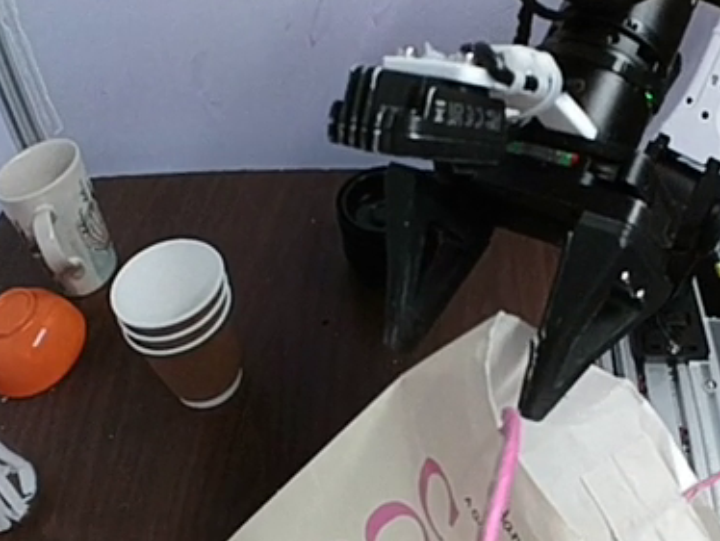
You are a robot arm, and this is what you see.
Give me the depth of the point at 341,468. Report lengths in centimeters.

I'd say 26.7 cm.

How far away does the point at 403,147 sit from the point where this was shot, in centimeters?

I'd say 17.5 cm.

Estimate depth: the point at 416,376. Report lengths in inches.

9.8 in, roughly.

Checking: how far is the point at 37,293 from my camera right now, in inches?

22.6 in.

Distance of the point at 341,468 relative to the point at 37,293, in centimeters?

Estimated: 43.5 cm.

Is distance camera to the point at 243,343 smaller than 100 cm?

yes

